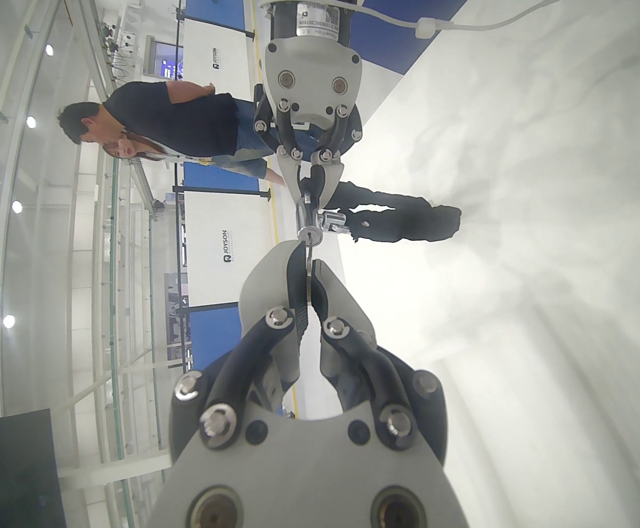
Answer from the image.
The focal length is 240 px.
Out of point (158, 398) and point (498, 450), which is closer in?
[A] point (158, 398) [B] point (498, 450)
[B] point (498, 450)
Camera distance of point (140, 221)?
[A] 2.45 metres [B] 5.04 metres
[B] 5.04 metres
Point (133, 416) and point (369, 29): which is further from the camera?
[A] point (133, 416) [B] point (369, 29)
[A] point (133, 416)
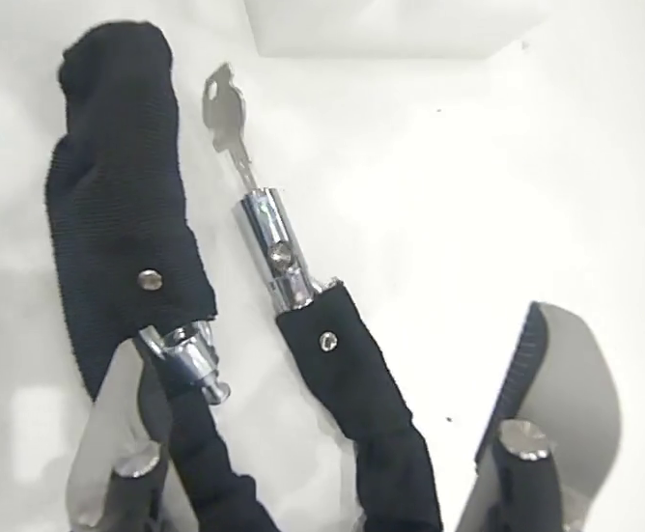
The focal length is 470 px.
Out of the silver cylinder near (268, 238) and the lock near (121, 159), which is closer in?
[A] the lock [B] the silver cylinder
[A] the lock
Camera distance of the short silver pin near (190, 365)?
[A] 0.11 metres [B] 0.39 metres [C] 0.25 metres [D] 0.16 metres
[D] 0.16 metres
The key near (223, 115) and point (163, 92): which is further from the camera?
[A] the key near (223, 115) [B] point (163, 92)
[A] the key near (223, 115)
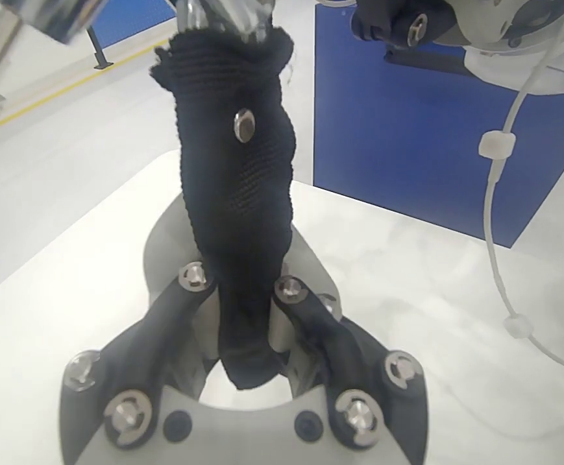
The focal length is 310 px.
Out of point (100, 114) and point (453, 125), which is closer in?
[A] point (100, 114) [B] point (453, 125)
[B] point (453, 125)
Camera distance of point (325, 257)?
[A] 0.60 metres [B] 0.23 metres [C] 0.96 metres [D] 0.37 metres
[D] 0.37 metres
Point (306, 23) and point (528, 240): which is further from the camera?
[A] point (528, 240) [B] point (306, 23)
[B] point (306, 23)
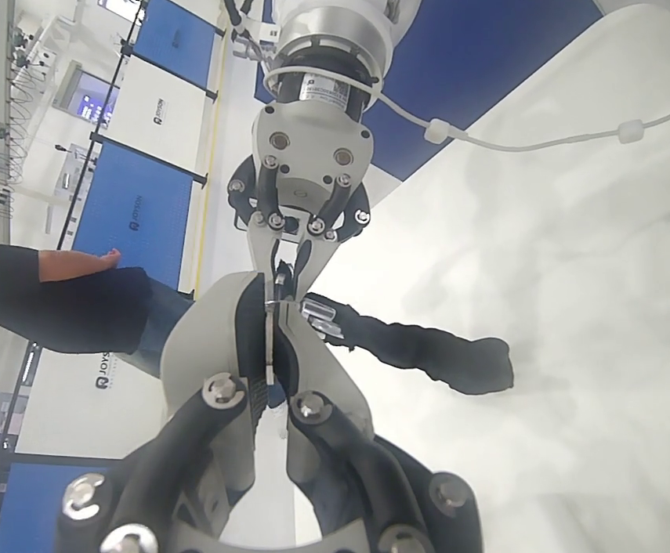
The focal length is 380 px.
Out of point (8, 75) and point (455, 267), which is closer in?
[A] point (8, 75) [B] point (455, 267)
[B] point (455, 267)
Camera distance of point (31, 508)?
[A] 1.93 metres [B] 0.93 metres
[A] 1.93 metres
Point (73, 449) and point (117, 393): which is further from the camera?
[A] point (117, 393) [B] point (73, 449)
[A] point (117, 393)
